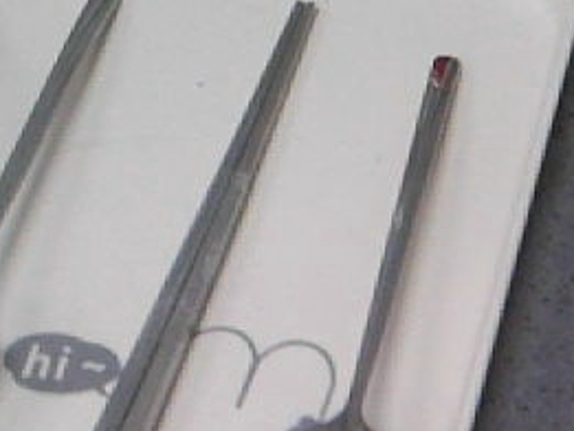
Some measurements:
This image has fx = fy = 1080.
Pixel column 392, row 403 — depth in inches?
11.1 in.
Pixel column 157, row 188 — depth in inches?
13.2 in.
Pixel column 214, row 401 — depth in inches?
11.4 in.
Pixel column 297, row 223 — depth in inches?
12.6 in.
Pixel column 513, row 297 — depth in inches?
11.8 in.
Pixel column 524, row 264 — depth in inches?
12.0 in.
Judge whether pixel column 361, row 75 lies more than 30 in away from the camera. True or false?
False.
